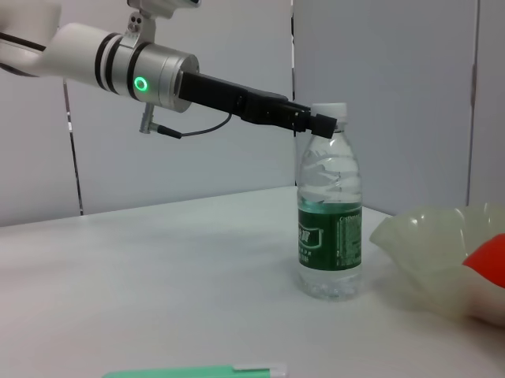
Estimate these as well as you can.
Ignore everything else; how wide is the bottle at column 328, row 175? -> roughly 5.5 cm
